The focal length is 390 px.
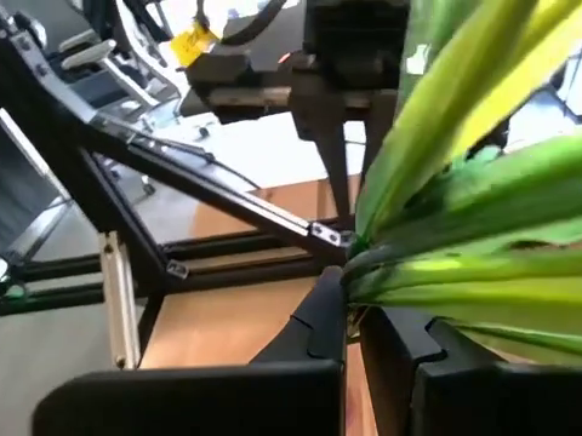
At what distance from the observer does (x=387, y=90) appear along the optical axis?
196mm

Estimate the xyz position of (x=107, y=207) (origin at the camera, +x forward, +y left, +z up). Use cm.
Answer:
(40.2, 17.9, 1.0)

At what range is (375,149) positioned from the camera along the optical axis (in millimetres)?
203

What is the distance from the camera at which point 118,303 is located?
0.419 meters

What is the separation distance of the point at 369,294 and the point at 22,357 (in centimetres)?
193.9

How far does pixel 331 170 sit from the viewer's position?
0.206 m

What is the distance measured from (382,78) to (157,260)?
13.71 inches

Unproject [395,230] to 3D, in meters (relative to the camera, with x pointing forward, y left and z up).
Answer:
(0.086, -0.024, -0.003)

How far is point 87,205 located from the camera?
39.8 cm

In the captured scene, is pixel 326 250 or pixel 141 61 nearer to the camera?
pixel 326 250

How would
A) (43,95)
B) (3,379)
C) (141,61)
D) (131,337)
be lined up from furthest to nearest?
(141,61), (3,379), (131,337), (43,95)

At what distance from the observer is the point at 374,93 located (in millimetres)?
197

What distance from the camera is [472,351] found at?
6.1cm

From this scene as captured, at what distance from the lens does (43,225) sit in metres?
2.384

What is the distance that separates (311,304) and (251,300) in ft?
1.239

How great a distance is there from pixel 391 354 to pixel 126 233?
0.400 m

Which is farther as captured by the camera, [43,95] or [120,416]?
[43,95]
